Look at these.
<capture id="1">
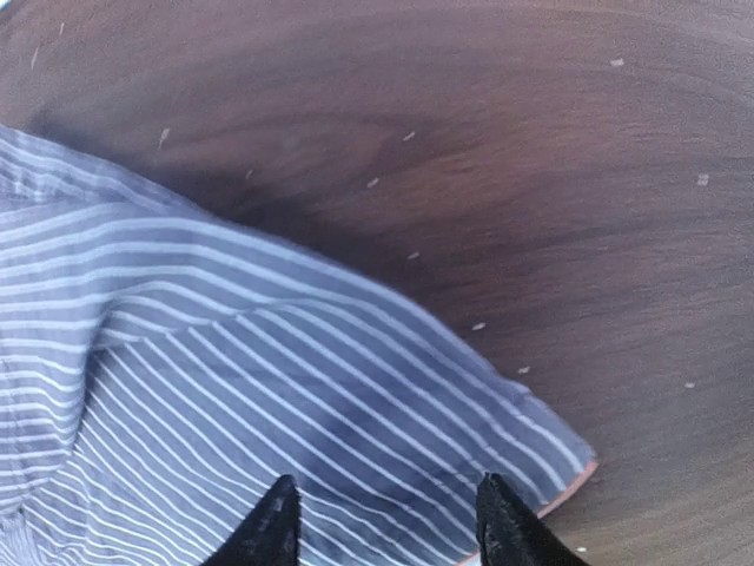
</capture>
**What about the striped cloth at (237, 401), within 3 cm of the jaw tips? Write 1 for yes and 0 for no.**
0

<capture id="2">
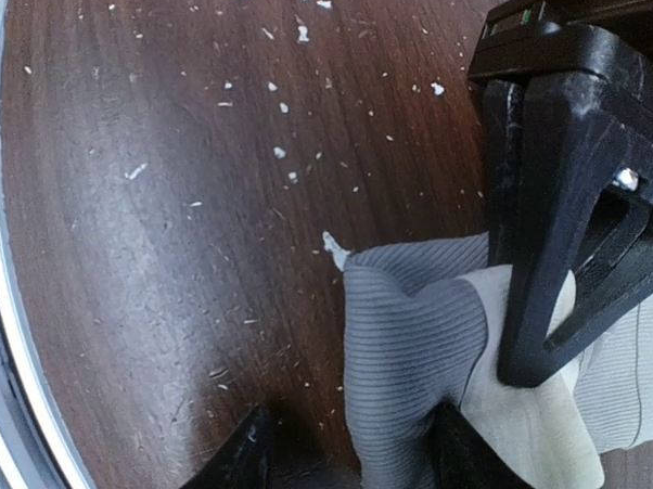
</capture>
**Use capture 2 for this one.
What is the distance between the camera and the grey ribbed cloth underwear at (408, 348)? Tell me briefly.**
The grey ribbed cloth underwear at (408, 348) sits 8.0 cm from the camera.

